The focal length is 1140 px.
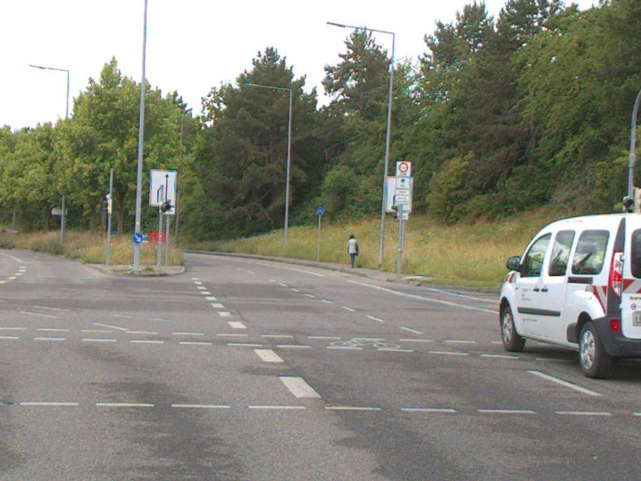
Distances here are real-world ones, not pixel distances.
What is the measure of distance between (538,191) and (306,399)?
60.7 m

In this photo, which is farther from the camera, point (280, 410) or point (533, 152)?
point (533, 152)

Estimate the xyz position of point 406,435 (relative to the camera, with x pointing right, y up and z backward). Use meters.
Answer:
(0.65, -1.43, -8.92)

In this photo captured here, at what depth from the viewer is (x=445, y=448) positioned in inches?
332

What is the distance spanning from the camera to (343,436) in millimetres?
8920

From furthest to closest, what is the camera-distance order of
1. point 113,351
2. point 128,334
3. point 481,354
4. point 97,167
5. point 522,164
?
1. point 522,164
2. point 97,167
3. point 128,334
4. point 481,354
5. point 113,351

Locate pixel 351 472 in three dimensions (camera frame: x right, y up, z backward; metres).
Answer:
(0.20, -1.45, -7.54)

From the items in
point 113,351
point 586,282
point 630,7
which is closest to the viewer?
point 586,282

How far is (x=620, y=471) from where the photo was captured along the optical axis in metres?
7.89

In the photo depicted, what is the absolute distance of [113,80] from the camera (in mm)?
61858

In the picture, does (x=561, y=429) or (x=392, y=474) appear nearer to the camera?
(x=392, y=474)

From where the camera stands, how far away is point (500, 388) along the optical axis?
11998mm

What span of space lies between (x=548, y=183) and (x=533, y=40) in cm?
996

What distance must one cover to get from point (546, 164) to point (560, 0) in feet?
31.2

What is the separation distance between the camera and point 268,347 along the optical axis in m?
15.5

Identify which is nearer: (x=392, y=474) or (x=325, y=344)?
(x=392, y=474)

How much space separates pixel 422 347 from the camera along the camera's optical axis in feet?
53.9

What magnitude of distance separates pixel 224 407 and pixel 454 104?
68996 millimetres

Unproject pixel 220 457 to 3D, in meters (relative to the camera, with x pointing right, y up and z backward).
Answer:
(-0.68, -1.41, -7.76)

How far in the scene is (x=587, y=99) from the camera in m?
60.5

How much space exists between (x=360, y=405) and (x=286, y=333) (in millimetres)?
7877

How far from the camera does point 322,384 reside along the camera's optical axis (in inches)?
465

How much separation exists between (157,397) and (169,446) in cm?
248
